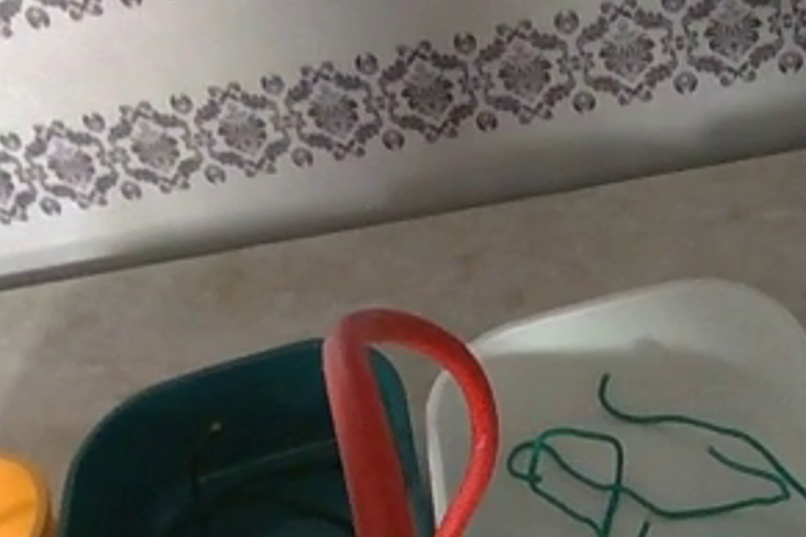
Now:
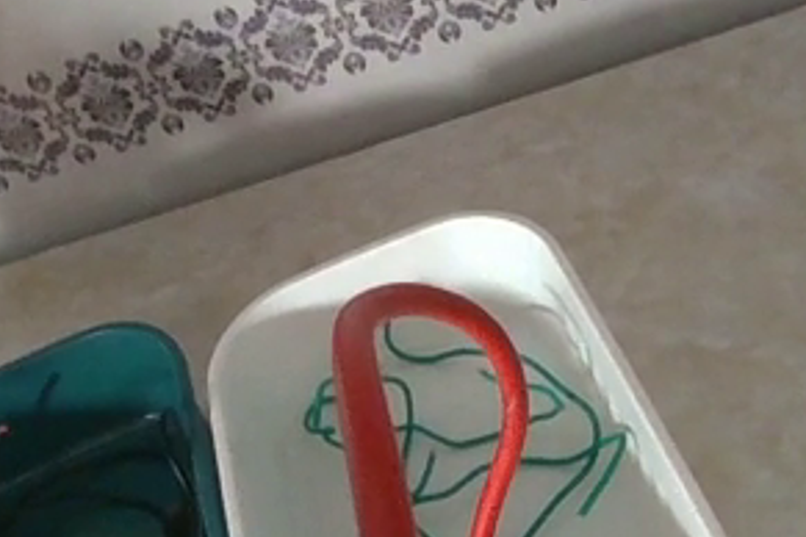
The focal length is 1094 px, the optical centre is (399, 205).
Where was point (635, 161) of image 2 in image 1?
out of view
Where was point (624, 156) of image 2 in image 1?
out of view
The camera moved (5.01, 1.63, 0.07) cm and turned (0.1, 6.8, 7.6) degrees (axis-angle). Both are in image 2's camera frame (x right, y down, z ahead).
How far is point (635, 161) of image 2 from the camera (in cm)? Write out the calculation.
Match in image 1: out of view, so can't triangulate
Depth ≈ 58.6 cm
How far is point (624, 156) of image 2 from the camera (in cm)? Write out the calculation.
Match in image 1: out of view, so can't triangulate
Depth ≈ 59.2 cm
